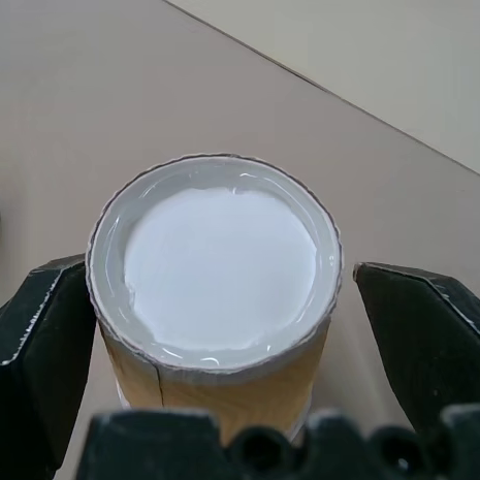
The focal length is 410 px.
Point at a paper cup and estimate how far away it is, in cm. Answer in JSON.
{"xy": [257, 382], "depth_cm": 7.3}
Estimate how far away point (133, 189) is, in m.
0.094
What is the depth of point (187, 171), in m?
0.096
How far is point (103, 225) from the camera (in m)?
0.087
